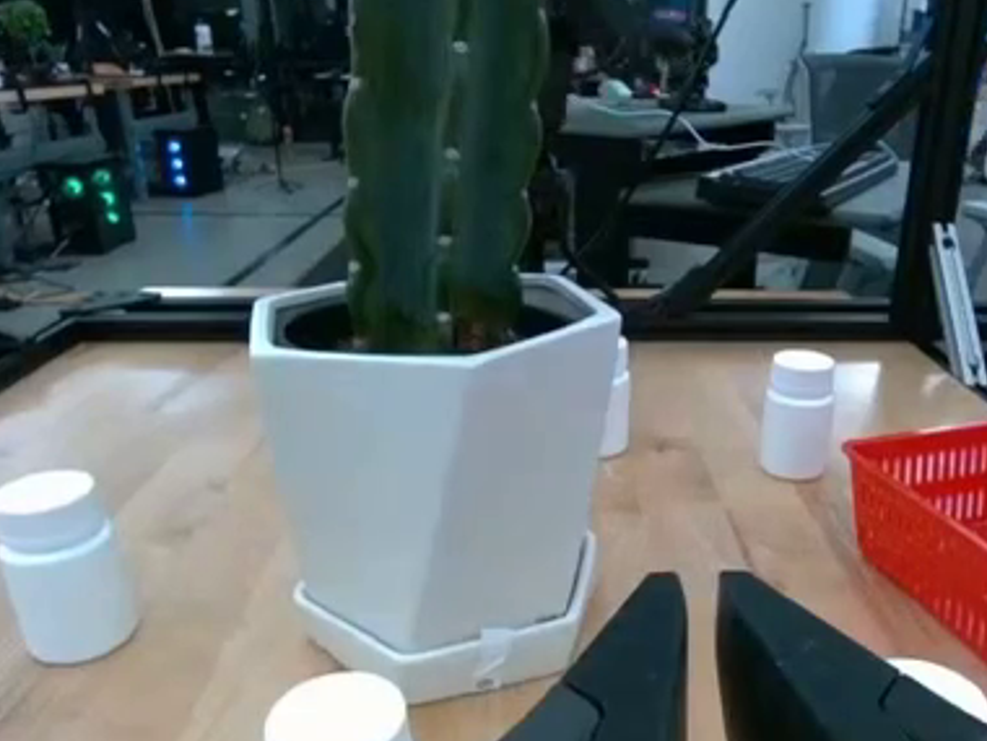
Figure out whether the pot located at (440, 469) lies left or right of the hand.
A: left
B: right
A: left
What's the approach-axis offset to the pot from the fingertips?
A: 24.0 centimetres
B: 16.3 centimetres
B: 16.3 centimetres
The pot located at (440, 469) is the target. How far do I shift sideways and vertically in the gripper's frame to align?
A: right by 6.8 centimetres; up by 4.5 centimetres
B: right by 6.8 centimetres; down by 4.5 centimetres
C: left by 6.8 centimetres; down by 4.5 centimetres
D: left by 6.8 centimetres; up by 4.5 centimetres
C: left by 6.8 centimetres; down by 4.5 centimetres
